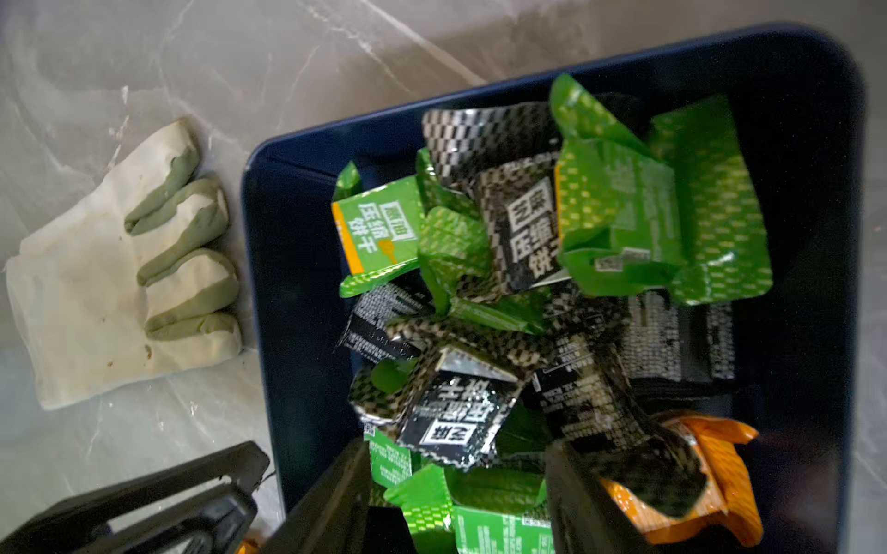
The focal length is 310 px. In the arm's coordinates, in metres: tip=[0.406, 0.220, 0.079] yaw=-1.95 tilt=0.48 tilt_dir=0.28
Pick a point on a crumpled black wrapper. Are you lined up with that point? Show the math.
Crumpled black wrapper: at (647, 456)
Going straight down, the gripper lands at: (466, 422)
Offset right in the image ~ 0.061 m
Offset up in the image ~ -0.006 m
Image right, in the arm's axes = (cos(yaw), sin(yaw)) = (cos(-1.95), sin(-1.95)) = (-0.370, -0.929)
Image up, in the arm's axes = (-sin(yaw), cos(yaw)) = (0.929, -0.370)
Move = offset right * image right + offset up * image up = 0.061 * (-0.370, -0.929) + (-0.006) * (0.929, -0.370) = (-0.028, -0.054) m
New position = tip + move = (0.406, 0.220) + (-0.028, -0.054) = (0.378, 0.166) m
Length of the move = sqrt((-0.028)**2 + (-0.054)**2) = 0.061 m
Lined up (within 0.02 m)? 0.061 >= 0.02, so no
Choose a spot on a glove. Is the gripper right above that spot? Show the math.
Glove: at (96, 298)
Going straight down, the gripper lands at: (466, 422)
Offset right in the image ~ -0.307 m
Offset up in the image ~ 0.022 m
Image right, in the arm's axes = (cos(yaw), sin(yaw)) = (cos(-1.95), sin(-1.95)) = (-0.370, -0.929)
Image up, in the arm's axes = (-sin(yaw), cos(yaw)) = (0.929, -0.370)
Move = offset right * image right + offset up * image up = -0.307 * (-0.370, -0.929) + 0.022 * (0.929, -0.370) = (0.134, 0.277) m
New position = tip + move = (0.406, 0.220) + (0.134, 0.277) = (0.540, 0.497) m
Length of the move = sqrt(0.134**2 + 0.277**2) = 0.308 m
Lined up (within 0.02 m)? 0.308 >= 0.02, so no
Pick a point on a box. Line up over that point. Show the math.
Box: at (288, 311)
Going straight down, the gripper lands at: (466, 422)
Offset right in the image ~ -0.086 m
Offset up in the image ~ 0.032 m
Image right, in the arm's axes = (cos(yaw), sin(yaw)) = (cos(-1.95), sin(-1.95)) = (-0.370, -0.929)
Image up, in the arm's axes = (-sin(yaw), cos(yaw)) = (0.929, -0.370)
Move = offset right * image right + offset up * image up = -0.086 * (-0.370, -0.929) + 0.032 * (0.929, -0.370) = (0.062, 0.068) m
New position = tip + move = (0.406, 0.220) + (0.062, 0.068) = (0.468, 0.288) m
Length of the move = sqrt(0.062**2 + 0.068**2) = 0.092 m
Lined up before the move (within 0.02 m)? 0.092 >= 0.02, so no
